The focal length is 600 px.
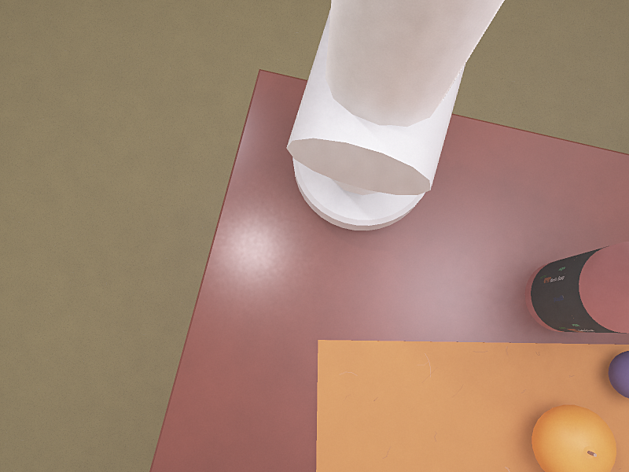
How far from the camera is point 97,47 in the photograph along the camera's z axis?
1.35m

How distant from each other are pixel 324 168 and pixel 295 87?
0.613ft

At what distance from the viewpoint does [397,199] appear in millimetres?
509

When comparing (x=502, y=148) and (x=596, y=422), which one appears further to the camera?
(x=502, y=148)

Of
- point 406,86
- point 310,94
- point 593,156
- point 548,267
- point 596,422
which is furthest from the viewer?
point 593,156

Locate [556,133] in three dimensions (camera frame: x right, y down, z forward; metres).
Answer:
(0.525, -0.223, 1.312)

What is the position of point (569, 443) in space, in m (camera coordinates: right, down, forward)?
(0.193, 0.157, 0.458)

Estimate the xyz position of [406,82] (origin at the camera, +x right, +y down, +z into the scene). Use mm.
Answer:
(42, -70, 276)

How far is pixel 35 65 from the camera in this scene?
1.34m

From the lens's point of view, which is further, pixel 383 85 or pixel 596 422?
pixel 596 422

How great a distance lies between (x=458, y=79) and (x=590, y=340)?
285mm

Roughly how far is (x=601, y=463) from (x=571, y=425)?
3.3cm

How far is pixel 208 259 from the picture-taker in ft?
1.76

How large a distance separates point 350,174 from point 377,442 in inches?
9.70

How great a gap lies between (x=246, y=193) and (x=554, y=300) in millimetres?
274

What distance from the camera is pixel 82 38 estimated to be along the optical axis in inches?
53.20

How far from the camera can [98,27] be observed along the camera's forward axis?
1355mm

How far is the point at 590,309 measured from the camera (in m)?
0.41

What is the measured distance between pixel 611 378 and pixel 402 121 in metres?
0.32

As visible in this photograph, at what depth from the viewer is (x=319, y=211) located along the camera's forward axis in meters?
0.52

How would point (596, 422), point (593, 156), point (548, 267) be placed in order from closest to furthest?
point (596, 422), point (548, 267), point (593, 156)

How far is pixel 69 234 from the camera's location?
128.5cm
